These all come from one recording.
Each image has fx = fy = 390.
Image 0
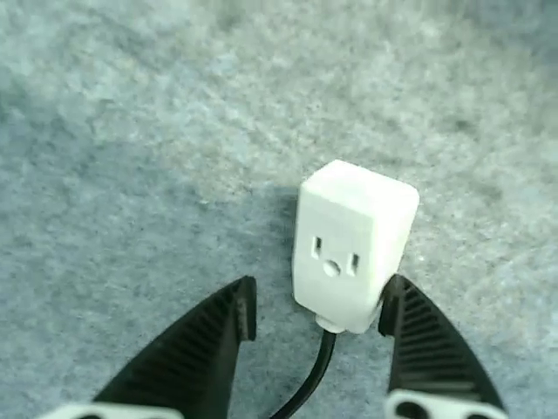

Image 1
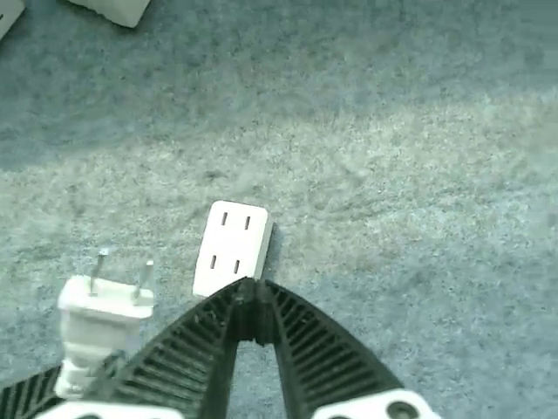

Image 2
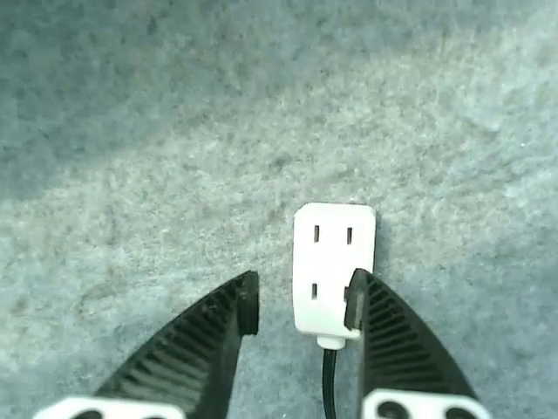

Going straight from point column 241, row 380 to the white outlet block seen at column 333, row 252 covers 8.0 centimeters.
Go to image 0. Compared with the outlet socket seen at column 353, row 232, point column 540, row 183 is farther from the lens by 2.5 centimeters.
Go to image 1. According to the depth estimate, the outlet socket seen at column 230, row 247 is 19.2 centimeters from the camera.
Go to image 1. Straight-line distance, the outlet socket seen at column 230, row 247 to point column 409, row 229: 9.6 centimeters.
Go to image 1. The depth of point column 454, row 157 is 22.1 centimeters.
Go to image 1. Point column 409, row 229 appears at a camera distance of 21.3 centimeters.
